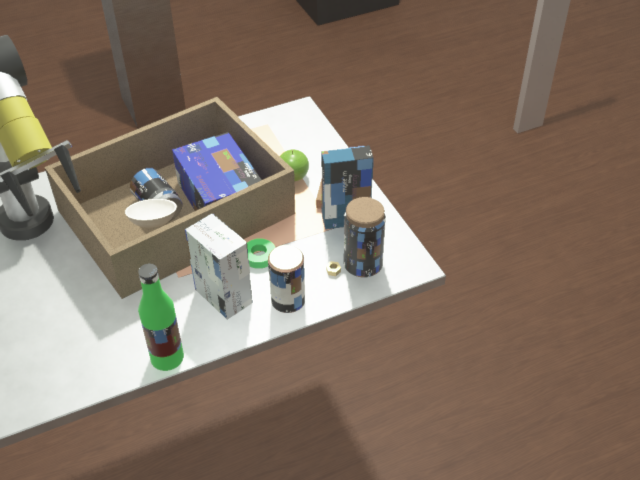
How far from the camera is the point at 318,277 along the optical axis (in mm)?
1681

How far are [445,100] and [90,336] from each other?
2187 mm

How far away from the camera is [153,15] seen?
9.925ft

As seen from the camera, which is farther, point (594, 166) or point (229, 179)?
point (594, 166)

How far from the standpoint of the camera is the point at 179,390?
248.1 cm

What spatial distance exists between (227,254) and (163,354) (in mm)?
205

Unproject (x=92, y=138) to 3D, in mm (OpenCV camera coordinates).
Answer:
(-863, -385, 3281)

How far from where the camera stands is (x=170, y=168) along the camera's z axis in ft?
6.244

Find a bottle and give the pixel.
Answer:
(159,322)

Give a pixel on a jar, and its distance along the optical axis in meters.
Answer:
(154, 188), 1.754 meters

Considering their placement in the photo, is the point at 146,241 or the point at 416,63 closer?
the point at 146,241

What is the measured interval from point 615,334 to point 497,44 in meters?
1.574

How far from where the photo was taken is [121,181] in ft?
6.090

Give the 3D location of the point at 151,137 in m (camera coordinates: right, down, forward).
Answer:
(-0.357, -0.217, 1.833)

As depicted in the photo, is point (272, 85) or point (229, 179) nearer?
point (229, 179)

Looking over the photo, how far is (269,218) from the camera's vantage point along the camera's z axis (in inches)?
69.40

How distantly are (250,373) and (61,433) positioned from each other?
0.547 meters

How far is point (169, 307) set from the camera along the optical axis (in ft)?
4.718

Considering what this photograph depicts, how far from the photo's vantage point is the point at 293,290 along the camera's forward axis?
1.572 m
